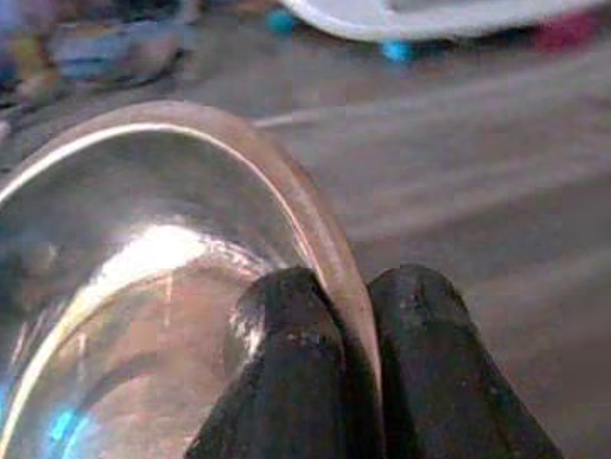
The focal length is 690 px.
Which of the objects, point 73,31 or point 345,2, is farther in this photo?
point 73,31

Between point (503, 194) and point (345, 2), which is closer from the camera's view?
point (503, 194)

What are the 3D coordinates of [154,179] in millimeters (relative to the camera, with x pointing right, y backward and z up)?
(-34, -150, 11)

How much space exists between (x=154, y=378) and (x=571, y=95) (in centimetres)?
26.3

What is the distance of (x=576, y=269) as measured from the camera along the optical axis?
216 millimetres

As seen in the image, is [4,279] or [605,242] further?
[605,242]

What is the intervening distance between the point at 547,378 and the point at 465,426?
0.12 meters

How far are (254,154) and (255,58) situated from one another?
1.159 ft

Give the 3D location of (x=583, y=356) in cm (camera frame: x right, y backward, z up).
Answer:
(7.4, -18.3, -3.4)

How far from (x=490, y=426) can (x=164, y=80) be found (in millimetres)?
404

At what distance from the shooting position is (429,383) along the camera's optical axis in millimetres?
70

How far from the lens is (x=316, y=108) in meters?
0.36

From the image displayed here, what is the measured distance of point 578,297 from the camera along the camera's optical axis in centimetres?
20.3

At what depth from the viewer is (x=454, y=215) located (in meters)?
0.25

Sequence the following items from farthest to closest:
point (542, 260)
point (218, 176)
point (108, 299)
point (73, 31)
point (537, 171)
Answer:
point (73, 31) > point (537, 171) > point (542, 260) > point (108, 299) > point (218, 176)

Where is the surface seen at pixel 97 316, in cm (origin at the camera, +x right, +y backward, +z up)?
(-5.3, -17.0, -2.2)

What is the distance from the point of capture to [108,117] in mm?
144

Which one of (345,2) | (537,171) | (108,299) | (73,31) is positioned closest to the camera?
(108,299)

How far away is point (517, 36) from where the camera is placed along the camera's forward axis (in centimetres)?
41.1

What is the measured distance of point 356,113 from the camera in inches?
13.69

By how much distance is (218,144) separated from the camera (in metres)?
0.12

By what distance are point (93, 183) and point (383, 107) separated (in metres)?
0.22

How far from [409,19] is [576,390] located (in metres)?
0.27
